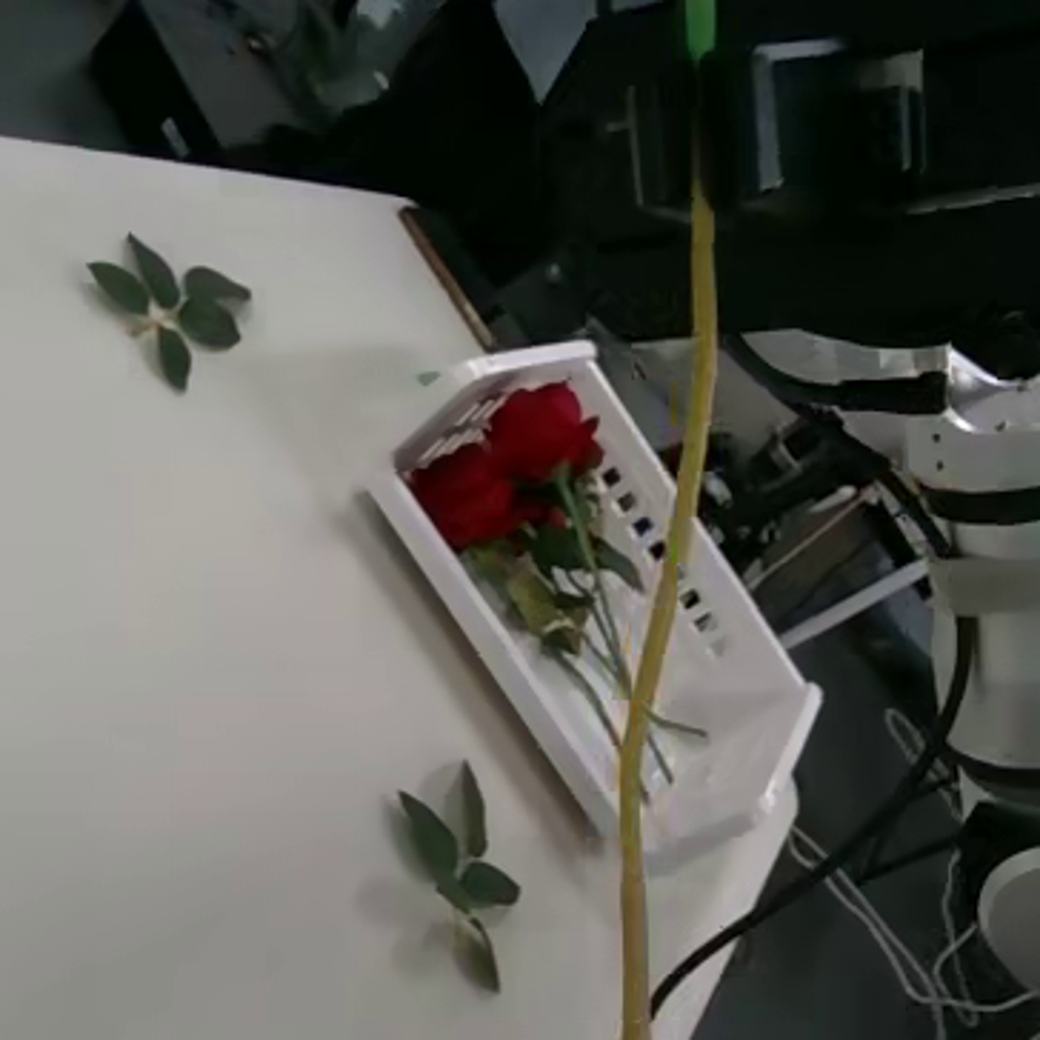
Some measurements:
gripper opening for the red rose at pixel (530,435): 7.7 centimeters
